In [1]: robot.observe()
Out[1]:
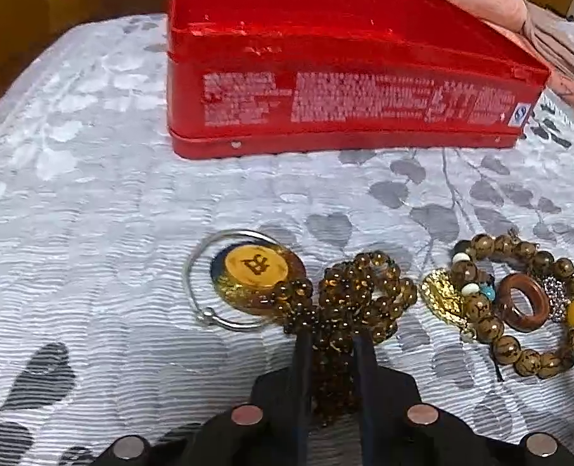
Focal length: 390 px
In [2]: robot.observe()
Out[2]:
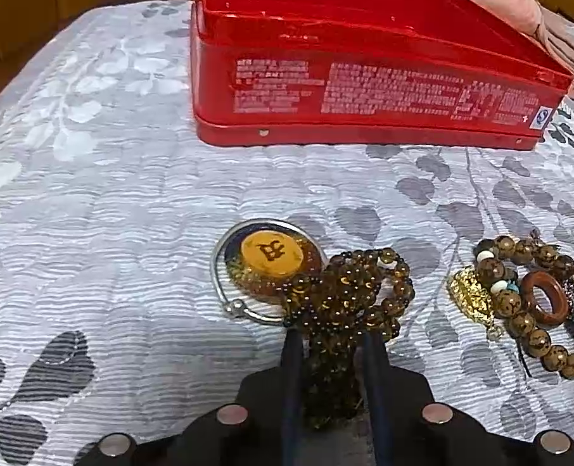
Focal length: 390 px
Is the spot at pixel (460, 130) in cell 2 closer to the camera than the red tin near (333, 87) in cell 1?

No

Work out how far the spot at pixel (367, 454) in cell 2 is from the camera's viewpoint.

10.5 centimetres

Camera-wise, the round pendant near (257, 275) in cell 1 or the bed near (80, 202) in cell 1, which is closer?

The round pendant

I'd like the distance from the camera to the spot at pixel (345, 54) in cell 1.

17.0 centimetres

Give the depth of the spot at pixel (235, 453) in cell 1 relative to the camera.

6.4 centimetres

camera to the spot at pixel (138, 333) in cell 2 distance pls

12.2 centimetres

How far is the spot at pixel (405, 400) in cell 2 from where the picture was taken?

7.9 centimetres

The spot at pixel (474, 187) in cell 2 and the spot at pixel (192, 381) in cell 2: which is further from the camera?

The spot at pixel (474, 187) in cell 2

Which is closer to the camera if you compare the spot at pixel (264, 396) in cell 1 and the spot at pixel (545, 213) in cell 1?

The spot at pixel (264, 396) in cell 1

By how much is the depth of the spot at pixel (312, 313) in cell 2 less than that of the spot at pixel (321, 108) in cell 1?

6.5 centimetres

